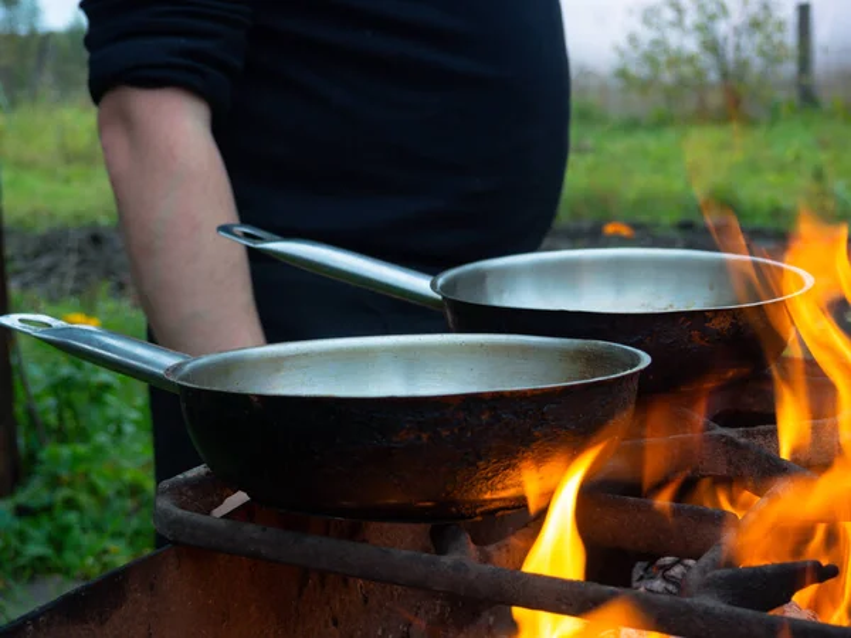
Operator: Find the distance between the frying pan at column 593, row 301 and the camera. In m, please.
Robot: 1.39 m
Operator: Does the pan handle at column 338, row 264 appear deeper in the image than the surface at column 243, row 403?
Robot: Yes
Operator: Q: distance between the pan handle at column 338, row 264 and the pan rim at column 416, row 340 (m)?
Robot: 0.19 m
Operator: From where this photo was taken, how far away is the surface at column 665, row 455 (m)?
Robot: 1.18 m
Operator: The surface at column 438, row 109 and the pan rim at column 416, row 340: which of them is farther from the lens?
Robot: The surface at column 438, row 109
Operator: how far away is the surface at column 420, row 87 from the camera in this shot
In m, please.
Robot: 1.58 m
